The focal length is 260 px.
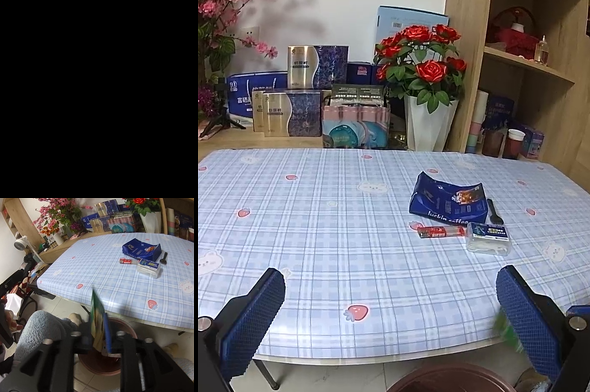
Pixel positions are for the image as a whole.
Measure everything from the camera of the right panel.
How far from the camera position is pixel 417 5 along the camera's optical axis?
0.868 meters

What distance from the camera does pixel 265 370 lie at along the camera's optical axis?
47.9cm

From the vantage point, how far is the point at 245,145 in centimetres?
79.5

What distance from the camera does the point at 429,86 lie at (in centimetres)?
70.3

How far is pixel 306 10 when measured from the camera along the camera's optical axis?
0.821 m

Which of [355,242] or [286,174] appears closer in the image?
[355,242]

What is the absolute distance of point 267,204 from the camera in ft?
1.549

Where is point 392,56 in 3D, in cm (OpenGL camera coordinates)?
(-0.3, 39.8, -67.7)

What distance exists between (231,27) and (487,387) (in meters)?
1.442

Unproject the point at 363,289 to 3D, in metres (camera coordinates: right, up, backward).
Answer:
(-0.041, -0.125, -0.335)

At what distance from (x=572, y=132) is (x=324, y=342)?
1.053 metres

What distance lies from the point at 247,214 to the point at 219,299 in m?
0.197

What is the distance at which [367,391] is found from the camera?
587 millimetres

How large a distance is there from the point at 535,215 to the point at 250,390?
35.08 inches

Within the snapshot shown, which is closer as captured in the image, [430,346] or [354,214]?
[430,346]

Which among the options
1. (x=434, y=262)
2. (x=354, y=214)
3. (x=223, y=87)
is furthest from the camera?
(x=223, y=87)

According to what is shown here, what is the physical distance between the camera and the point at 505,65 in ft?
3.300
